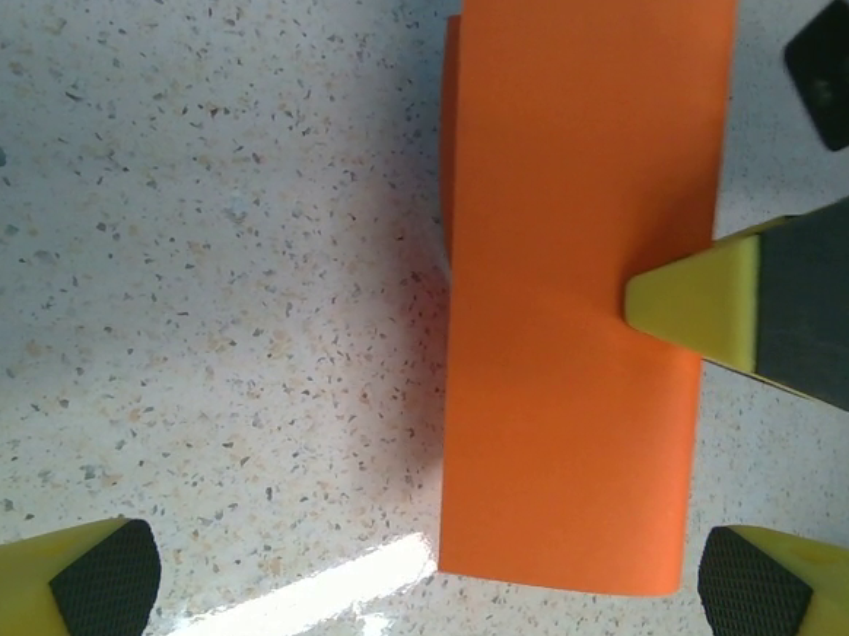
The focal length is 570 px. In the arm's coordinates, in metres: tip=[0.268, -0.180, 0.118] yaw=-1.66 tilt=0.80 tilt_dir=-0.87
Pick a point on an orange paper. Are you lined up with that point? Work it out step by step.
Orange paper: at (592, 94)
Going straight down, the gripper lands at: (231, 465)
Gap right in the picture ~ 0.081 m
Gap up in the picture ~ 0.113 m
Picture right, in the arm's axes = (cos(yaw), sin(yaw)) = (cos(-1.66), sin(-1.66)) = (-0.089, -0.996)
Picture up, in the arm's axes = (-sin(yaw), cos(yaw)) = (0.996, -0.089)
Move = gap right * picture right + gap up * picture up = 0.081 * (-0.089, -0.996) + 0.113 * (0.996, -0.089) = (0.105, -0.091) m
New position = tip + move = (0.268, -0.180) + (0.105, -0.091) = (0.373, -0.271) m
Distance to move = sqrt(0.105**2 + (-0.091)**2) = 0.139 m
Lined up (within 0.02 m)? 0.139 >= 0.02, so no
